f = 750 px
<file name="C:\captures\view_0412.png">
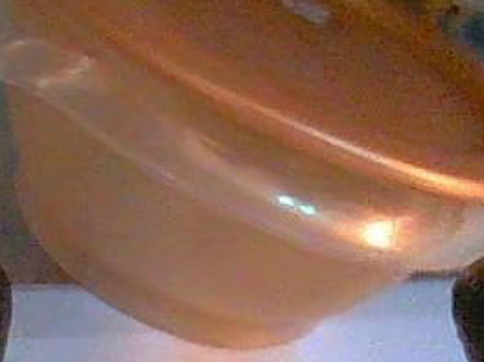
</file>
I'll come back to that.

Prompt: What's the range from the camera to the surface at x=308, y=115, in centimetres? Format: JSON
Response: {"result_cm": 11.8}

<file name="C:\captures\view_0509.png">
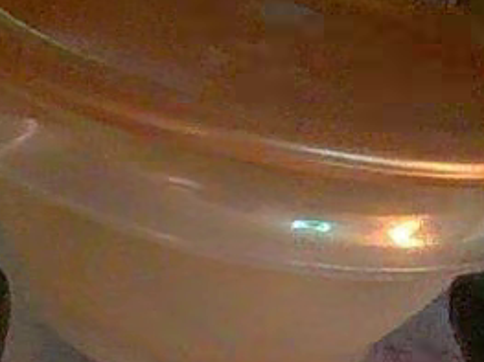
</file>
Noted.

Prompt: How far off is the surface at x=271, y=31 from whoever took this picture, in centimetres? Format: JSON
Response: {"result_cm": 20.1}

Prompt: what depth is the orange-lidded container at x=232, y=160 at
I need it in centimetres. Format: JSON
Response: {"result_cm": 9.9}

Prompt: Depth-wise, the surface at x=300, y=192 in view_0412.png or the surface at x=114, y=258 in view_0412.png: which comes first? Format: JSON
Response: {"result": "surface at x=300, y=192 in view_0412.png"}

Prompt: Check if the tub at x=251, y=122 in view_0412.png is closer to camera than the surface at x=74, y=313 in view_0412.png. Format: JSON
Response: {"result": true}

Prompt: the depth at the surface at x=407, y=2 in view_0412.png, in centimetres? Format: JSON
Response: {"result_cm": 43.8}

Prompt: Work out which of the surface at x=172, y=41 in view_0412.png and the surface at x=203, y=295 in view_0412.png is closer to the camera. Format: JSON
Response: {"result": "surface at x=172, y=41 in view_0412.png"}

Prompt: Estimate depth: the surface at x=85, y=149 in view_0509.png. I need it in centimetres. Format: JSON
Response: {"result_cm": 10.2}

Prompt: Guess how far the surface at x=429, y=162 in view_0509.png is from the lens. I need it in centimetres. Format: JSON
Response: {"result_cm": 10.7}

